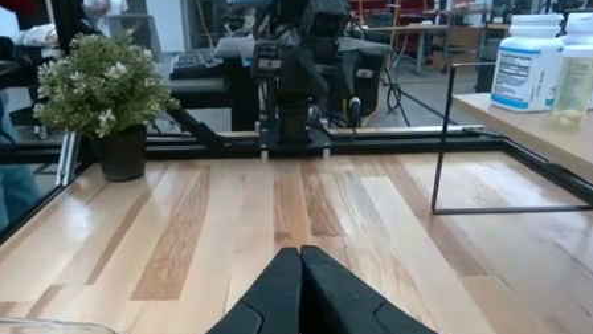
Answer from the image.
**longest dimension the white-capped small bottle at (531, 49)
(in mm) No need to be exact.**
82

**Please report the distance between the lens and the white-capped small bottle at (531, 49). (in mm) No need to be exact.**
374

